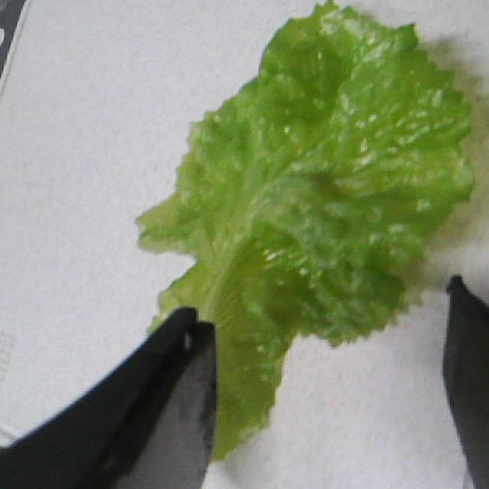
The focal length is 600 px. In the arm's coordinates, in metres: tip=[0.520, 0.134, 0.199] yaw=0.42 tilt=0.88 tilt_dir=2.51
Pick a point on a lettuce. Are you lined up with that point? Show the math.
Lettuce: at (320, 178)
Spot straight below the gripper: (454, 368)
Offset right in the picture ≈ -0.027 m
Offset up in the picture ≈ 0.055 m
Picture right, in the arm's axes = (cos(yaw), sin(yaw)) = (cos(0.42), sin(0.42)) = (0.913, 0.408)
Picture up, in the arm's axes = (-sin(yaw), cos(yaw)) = (-0.408, 0.913)
Move = offset right × picture right + offset up × picture up = -0.027 × (0.913, 0.408) + 0.055 × (-0.408, 0.913) = (-0.047, 0.039) m
Target = tip + move = (0.520, 0.134) + (-0.047, 0.039) = (0.473, 0.173) m
Distance to move = √((-0.047)² + 0.039²) = 0.061 m
Lined up (within 0.02 m)? 0.061 ≥ 0.02, so no
